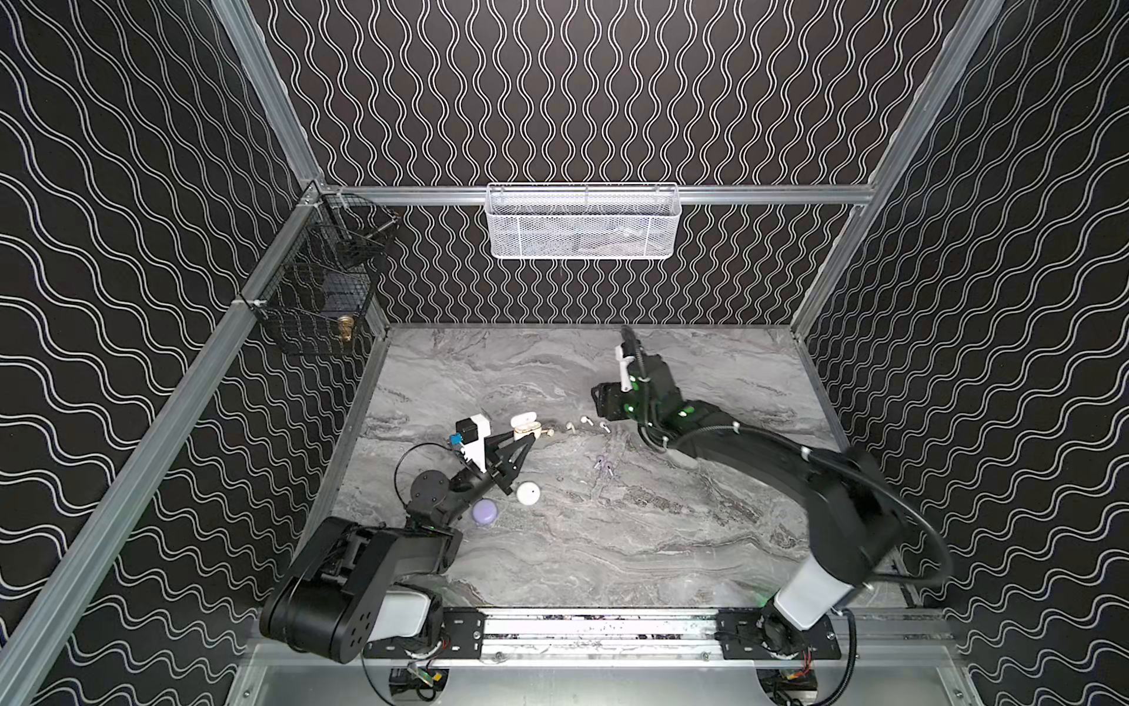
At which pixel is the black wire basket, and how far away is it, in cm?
(317, 287), 94.8 cm
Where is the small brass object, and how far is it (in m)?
(346, 323), 0.828 m
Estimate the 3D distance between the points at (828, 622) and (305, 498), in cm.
104.3
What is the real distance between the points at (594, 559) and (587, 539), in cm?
3.9
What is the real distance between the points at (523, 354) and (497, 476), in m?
0.506
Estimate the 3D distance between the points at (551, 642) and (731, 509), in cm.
43.7
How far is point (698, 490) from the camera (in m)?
0.933
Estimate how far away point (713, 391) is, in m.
1.099
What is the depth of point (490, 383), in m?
1.109
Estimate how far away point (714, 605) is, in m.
0.795
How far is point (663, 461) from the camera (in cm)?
97.4
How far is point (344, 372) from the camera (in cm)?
108.3
